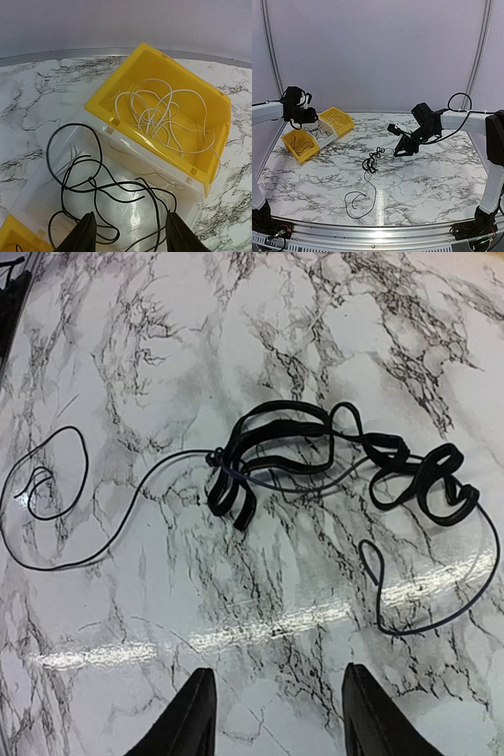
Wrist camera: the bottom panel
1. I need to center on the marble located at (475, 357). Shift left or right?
right
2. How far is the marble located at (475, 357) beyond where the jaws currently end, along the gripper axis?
154mm
